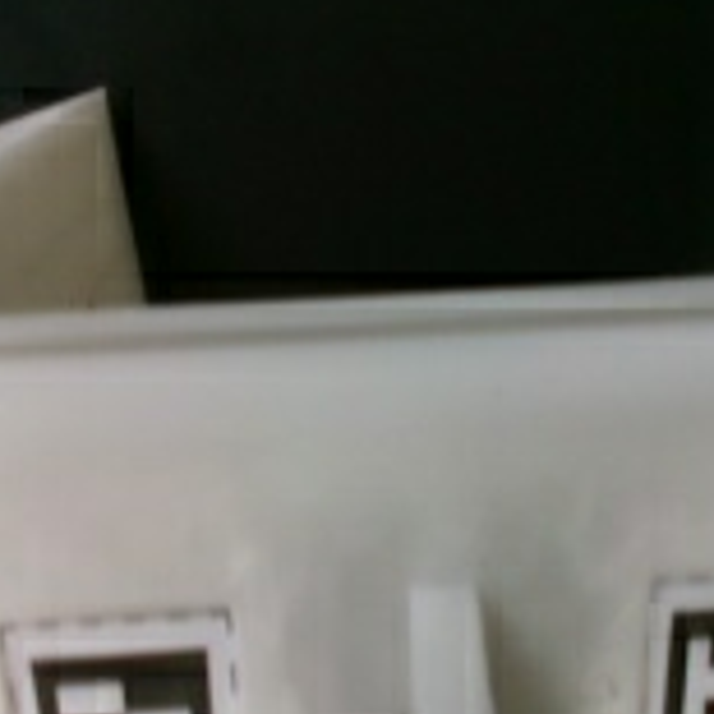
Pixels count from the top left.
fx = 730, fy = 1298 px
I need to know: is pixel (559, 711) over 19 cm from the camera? no
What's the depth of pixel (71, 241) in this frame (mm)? roughly 139 mm
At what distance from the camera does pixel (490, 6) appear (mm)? roughly 126 mm
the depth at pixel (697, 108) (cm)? roughly 12.5 cm
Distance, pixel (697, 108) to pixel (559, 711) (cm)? roughly 6.4 cm
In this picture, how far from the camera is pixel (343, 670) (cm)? roughly 10.8 cm
